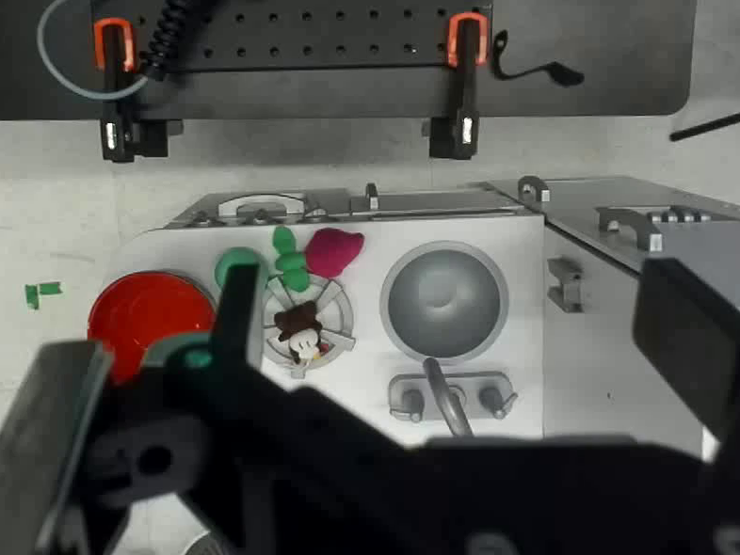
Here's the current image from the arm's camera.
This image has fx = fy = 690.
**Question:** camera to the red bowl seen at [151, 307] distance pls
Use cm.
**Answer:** about 87.4 centimetres

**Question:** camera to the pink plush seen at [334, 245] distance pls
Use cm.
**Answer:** about 85.0 centimetres

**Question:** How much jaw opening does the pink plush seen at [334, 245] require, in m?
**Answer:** about 0.067 metres

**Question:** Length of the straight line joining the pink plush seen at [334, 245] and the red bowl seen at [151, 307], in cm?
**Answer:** about 24.6 centimetres

